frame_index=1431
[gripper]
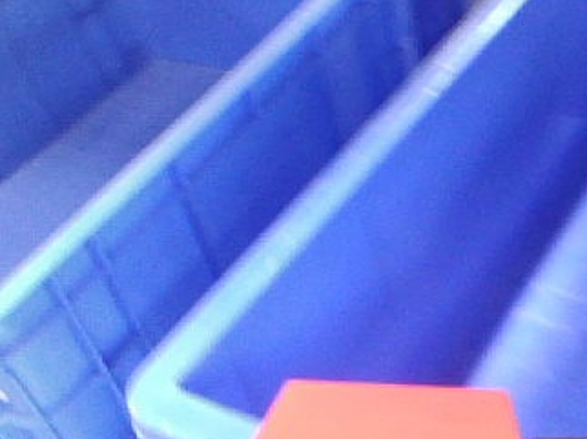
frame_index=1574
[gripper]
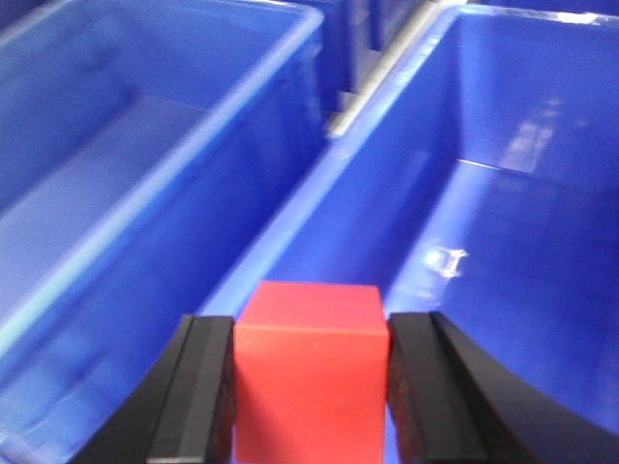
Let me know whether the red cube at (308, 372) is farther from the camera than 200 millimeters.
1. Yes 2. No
2
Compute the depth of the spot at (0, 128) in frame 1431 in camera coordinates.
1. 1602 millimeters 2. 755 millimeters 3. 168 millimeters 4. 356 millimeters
2
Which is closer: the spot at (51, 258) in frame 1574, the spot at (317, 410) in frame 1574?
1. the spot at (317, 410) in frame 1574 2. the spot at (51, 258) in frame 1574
1
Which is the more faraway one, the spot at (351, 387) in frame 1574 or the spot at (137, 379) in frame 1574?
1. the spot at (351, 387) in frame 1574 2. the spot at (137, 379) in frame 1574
2
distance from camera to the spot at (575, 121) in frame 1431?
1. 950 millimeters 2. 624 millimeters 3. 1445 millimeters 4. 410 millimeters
2
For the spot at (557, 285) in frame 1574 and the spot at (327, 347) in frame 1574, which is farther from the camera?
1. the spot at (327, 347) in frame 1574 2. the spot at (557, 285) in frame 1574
2
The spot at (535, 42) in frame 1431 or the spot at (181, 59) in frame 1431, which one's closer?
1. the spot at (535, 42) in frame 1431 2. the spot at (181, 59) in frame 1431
1
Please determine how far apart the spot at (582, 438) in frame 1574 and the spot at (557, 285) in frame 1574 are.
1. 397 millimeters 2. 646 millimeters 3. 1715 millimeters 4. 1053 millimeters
1
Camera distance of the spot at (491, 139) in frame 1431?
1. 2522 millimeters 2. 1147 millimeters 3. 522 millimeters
3
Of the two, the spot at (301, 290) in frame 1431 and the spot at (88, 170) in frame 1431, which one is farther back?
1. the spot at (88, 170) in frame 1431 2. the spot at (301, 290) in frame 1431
1
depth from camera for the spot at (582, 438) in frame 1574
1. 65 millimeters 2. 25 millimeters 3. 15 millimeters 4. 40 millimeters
1
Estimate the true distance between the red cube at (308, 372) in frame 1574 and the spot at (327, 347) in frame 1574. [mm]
7 millimeters
